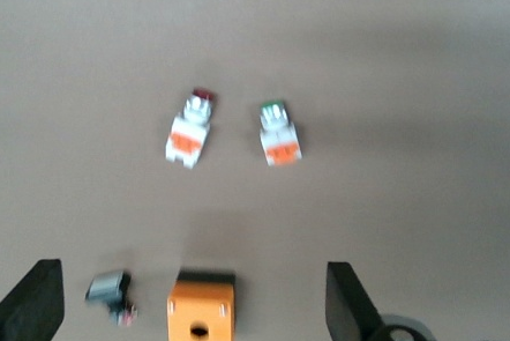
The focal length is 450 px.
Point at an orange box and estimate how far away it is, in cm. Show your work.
Location: (202, 295)
Edges: (168, 317), (234, 319)
Size in pixels = sqrt((234 - 168)^2 + (319 - 317)^2) = 66 px
Physical size ≈ 7.4 cm
Depth = focal length * physical size / size in pixels = 450 * 7.4 / 66 = 50.5 cm
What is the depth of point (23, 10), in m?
0.500
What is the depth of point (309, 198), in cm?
51.0
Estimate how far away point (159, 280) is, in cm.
55.8
